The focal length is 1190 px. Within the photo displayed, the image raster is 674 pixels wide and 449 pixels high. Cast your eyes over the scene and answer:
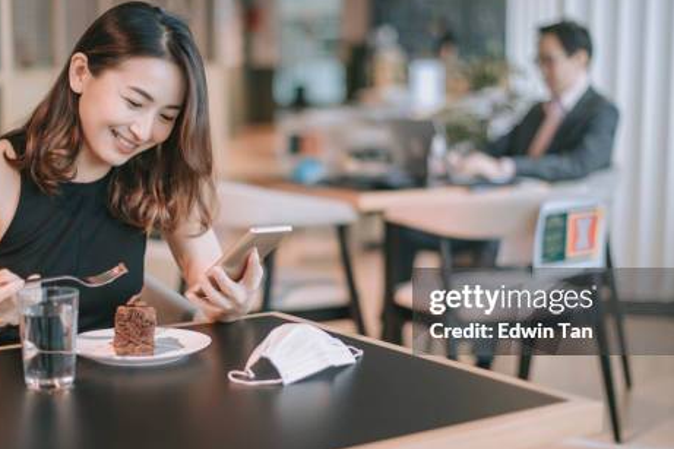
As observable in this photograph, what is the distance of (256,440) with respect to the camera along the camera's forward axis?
141 centimetres

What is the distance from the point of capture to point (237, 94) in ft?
62.6

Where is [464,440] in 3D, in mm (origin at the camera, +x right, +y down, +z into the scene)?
(154, 263, 1444)

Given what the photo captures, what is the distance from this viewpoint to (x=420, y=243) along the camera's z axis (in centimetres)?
491

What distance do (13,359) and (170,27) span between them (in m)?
0.67

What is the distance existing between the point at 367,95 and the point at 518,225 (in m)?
9.63

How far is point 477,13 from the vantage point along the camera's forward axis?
1757cm

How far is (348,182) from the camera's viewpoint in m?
4.02

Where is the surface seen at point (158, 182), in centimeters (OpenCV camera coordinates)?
(-34, -8, 226)

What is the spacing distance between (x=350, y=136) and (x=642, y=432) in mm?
4285

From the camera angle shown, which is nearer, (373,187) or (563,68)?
(373,187)

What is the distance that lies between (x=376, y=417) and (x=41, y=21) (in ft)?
14.6

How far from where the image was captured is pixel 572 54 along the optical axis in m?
4.62

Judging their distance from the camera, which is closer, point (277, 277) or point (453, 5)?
point (277, 277)

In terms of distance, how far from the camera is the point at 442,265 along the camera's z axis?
4.13 meters

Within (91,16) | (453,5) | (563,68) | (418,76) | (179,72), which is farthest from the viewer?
(453,5)

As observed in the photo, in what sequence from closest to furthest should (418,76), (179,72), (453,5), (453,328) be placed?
(179,72) → (453,328) → (418,76) → (453,5)

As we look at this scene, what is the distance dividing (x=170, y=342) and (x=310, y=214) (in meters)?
1.92

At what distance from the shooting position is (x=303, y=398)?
5.25ft

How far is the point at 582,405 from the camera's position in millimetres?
1573

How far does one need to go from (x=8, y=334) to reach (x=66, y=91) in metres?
0.45

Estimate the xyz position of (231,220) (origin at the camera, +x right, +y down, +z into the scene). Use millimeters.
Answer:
(-334, -14, 3760)

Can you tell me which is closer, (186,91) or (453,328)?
(186,91)
